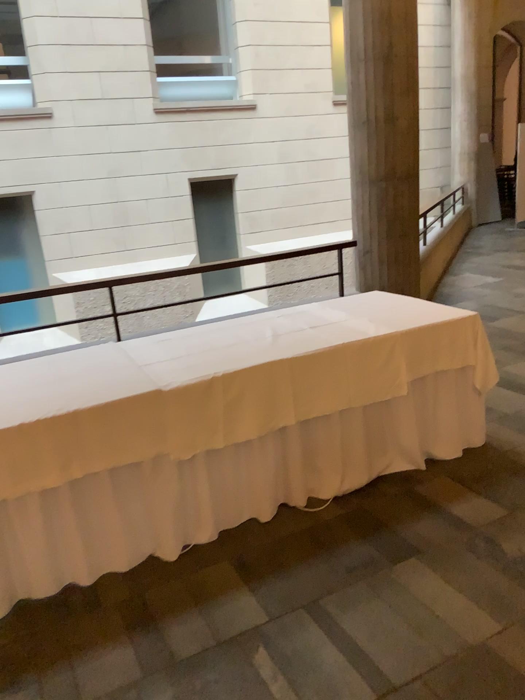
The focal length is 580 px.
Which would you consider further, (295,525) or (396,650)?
(295,525)

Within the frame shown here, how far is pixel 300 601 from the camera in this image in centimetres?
212

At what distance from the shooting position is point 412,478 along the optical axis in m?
2.89

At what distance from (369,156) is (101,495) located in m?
3.31

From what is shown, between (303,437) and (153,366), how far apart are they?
76cm

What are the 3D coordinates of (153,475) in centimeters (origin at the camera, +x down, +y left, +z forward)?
(55, 45, 238)

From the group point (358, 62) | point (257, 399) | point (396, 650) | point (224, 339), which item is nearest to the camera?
point (396, 650)

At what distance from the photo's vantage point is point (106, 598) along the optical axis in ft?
7.32

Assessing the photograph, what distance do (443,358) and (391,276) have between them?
177 cm

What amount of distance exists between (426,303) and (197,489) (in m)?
1.68

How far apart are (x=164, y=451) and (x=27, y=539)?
59 cm

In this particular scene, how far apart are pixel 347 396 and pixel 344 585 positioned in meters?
0.85

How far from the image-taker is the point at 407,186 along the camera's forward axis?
4.46m

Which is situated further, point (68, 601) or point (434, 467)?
point (434, 467)

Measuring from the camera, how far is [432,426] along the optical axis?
300 centimetres

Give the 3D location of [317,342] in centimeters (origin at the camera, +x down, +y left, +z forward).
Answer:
(0, -26, 270)

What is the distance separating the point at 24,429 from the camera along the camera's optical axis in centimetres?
210

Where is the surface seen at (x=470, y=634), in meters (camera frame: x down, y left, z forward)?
(0.96, -0.69, 1.91)

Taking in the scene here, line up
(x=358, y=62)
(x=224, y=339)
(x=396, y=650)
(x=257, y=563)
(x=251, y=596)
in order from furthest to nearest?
(x=358, y=62) > (x=224, y=339) > (x=257, y=563) > (x=251, y=596) > (x=396, y=650)

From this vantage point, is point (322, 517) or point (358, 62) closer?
point (322, 517)

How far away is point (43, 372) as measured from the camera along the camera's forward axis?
261cm

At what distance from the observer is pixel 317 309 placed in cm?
340

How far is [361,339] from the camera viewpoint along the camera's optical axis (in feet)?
8.90
